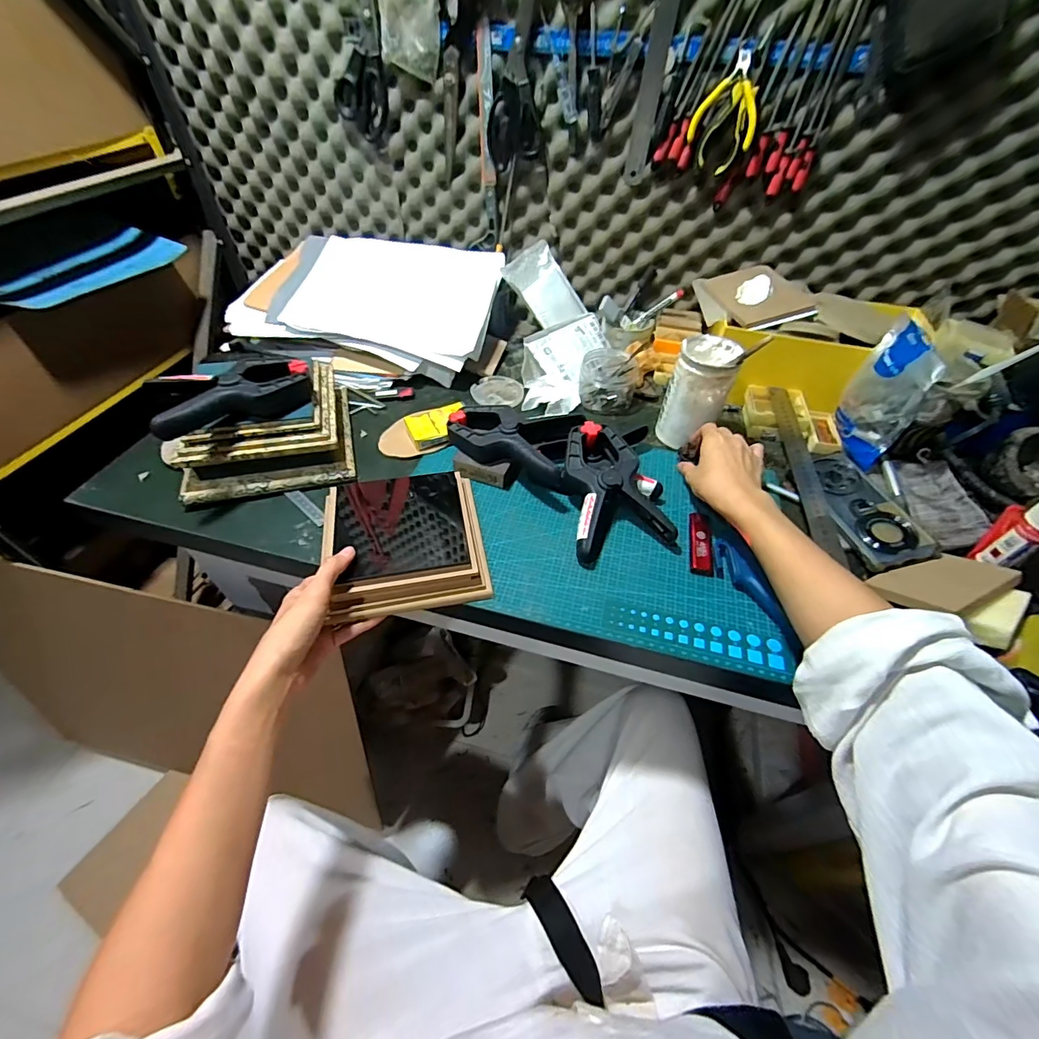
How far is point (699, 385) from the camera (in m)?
0.573
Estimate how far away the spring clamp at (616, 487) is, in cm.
53.1
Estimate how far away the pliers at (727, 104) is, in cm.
58.8
